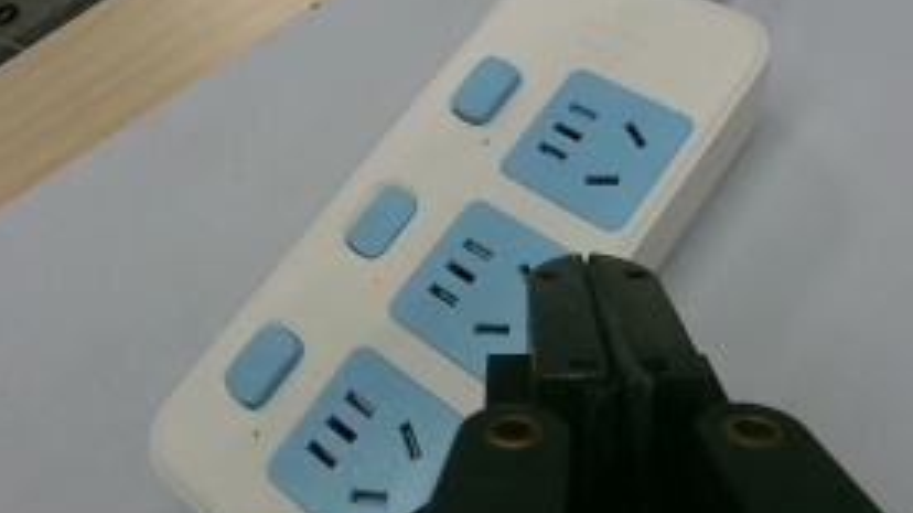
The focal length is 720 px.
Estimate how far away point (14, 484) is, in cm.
19.4
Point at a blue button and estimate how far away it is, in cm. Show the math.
Position in the image: (491, 81)
Endpoints: (459, 115), (511, 64)
Apparent span = sqrt((511 - 459)^2 + (115 - 64)^2) = 73 px
Actual span ≈ 1.8 cm
Distance from the camera = focal length * actual span / apparent span = 720 * 1.8 / 73 = 17.8 cm
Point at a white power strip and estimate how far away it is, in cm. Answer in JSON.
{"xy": [567, 140], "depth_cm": 16.8}
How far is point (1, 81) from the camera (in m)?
0.297
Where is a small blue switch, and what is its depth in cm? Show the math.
Position in the image: (391, 210)
Endpoints: (356, 251), (407, 194)
Apparent span = sqrt((407 - 356)^2 + (251 - 194)^2) = 76 px
Actual span ≈ 1.8 cm
Distance from the camera = focal length * actual span / apparent span = 720 * 1.8 / 76 = 17.1 cm
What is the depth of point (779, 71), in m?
0.199
